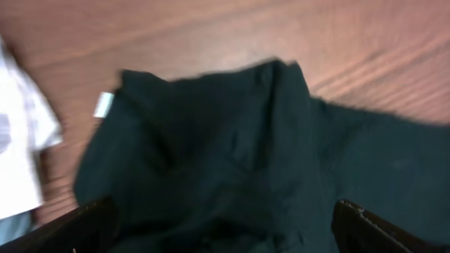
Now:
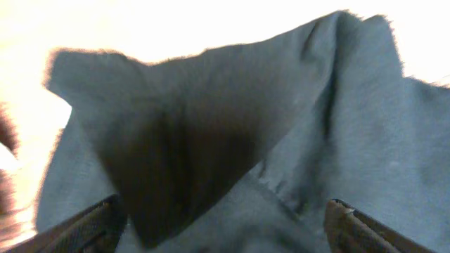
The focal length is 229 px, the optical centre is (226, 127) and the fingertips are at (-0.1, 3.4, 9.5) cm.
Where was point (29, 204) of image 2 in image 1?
[67, 173]
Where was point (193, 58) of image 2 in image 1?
[195, 80]
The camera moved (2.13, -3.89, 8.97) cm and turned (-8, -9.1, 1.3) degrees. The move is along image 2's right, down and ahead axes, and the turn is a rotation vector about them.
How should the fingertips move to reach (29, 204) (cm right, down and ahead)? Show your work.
In image 1: (67, 173)
Lens distortion: small
Without the rotation = (67, 173) rotated by (8, 9.1, -1.3) degrees = (119, 141)
Parallax in x = 119 - 29 = 90 px
Pixels from centre = 119 - 226 = -107 px
Depth = (focal length * move right - pixels from centre * move ahead) / parallax = (229 * 2.13 - (-107) * 8.97) / 90 = (487.77 - (-959.79)) / 90 = 1447.56 / 90 = 16.1 cm
Right of the camera ≈ -14.0 cm
Down from the camera ≈ 5.5 cm
Offset = (right, down, depth) - fingertips = (-14.0, 5.5, 16.1) - (-0.1, 3.4, 9.5) = (-13.9, 2.1, 6.6) cm
Between the fingers? no
